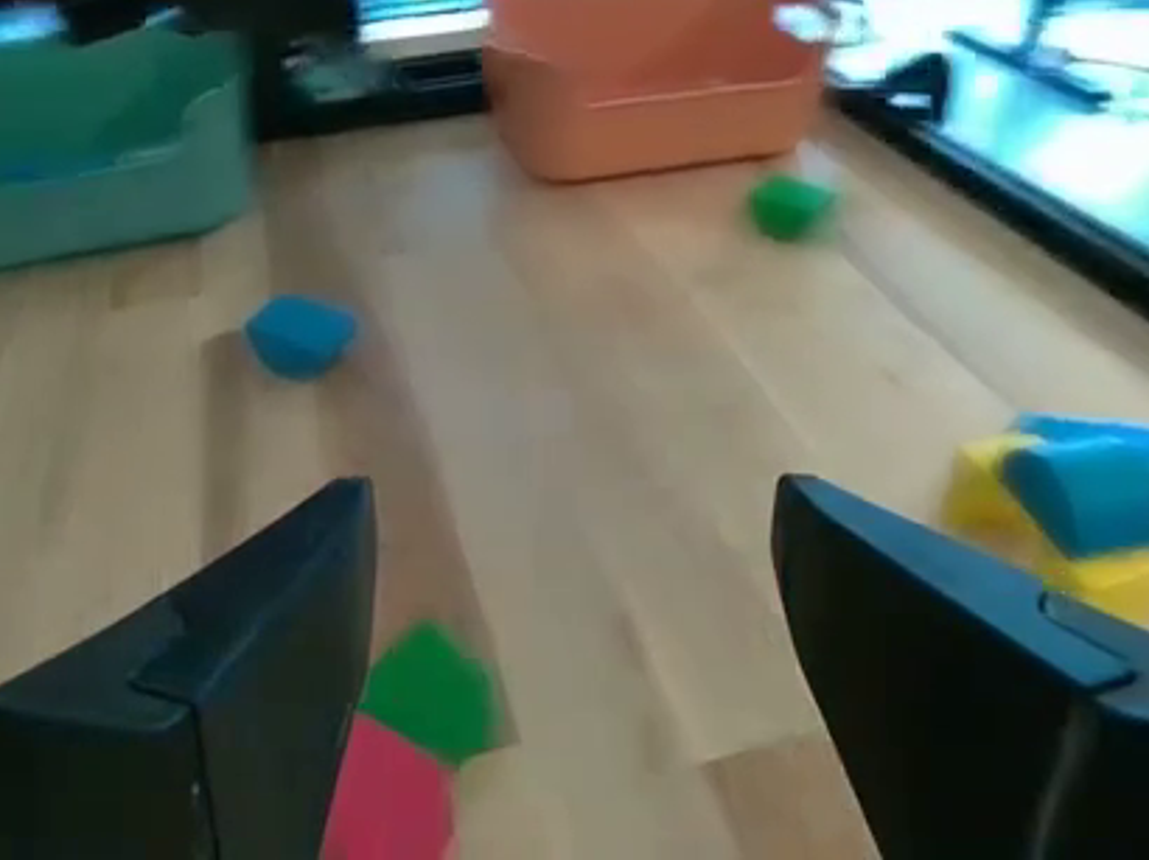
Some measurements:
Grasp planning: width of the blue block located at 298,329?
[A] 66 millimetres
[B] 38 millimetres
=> [B]
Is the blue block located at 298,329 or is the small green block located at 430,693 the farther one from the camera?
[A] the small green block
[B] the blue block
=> [B]
